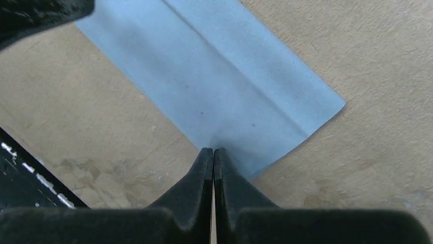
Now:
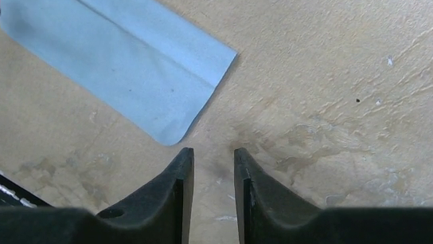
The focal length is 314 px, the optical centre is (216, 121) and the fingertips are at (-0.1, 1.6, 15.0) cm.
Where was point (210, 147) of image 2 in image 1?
[282, 195]
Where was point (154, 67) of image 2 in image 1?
[237, 94]
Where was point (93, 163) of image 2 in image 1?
[143, 177]
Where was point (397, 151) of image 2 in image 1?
out of view
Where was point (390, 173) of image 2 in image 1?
out of view
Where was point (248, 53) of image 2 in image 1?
[357, 104]
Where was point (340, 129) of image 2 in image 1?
out of view
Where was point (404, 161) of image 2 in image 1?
out of view
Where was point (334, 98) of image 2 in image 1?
out of view
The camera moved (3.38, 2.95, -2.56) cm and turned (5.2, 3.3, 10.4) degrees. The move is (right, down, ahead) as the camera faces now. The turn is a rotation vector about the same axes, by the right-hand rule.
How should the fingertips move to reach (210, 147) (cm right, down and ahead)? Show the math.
Match in image 1: (282, 195)
Lens distortion: small
Without the rotation = (282, 195) rotated by (-5.2, -3.3, -10.4) degrees = (280, 213)
Parallax in x = 280 - 210 = 70 px
Pixels from centre = 280 - 216 = 64 px
Depth = (focal length * move right - pixels from centre * move ahead) / parallax = (314 * 3.38 - 64 * (-2.56)) / 70 = (1061.32 - (-163.84)) / 70 = 1225.16 / 70 = 17.5 cm
Right of the camera = (x - centre x) * depth / focal length = (210 - 216) * 17.5 / 314 = -0.3 cm
Down from the camera = (y - centre y) * depth / focal length = (147 - 121) * 17.5 / 314 = 1.4 cm
Offset = (right, down, depth) - fingertips = (-0.3, 1.4, 17.5) - (-0.1, 1.6, 15.0) = (-0.2, -0.2, 2.5) cm
Between the fingers? no
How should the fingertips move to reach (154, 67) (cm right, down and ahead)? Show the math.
Match in image 1: (237, 94)
Lens distortion: small
Without the rotation = (237, 94) rotated by (-5.2, -3.3, -10.4) degrees = (216, 121)
Parallax in x = 216 - 154 = 62 px
Pixels from centre = 216 - 216 = 0 px
Depth = (focal length * move right - pixels from centre * move ahead) / parallax = (314 * 3.38 - 0 * (-2.56)) / 62 = (1061.32 - 0) / 62 = 1061.32 / 62 = 17.1 cm
Right of the camera = (x - centre x) * depth / focal length = (154 - 216) * 17.1 / 314 = -3.4 cm
Down from the camera = (y - centre y) * depth / focal length = (67 - 121) * 17.1 / 314 = -2.9 cm
Offset = (right, down, depth) - fingertips = (-3.4, -2.9, 17.1) - (-0.1, 1.6, 15.0) = (-3.3, -4.5, 2.1) cm
Between the fingers? no
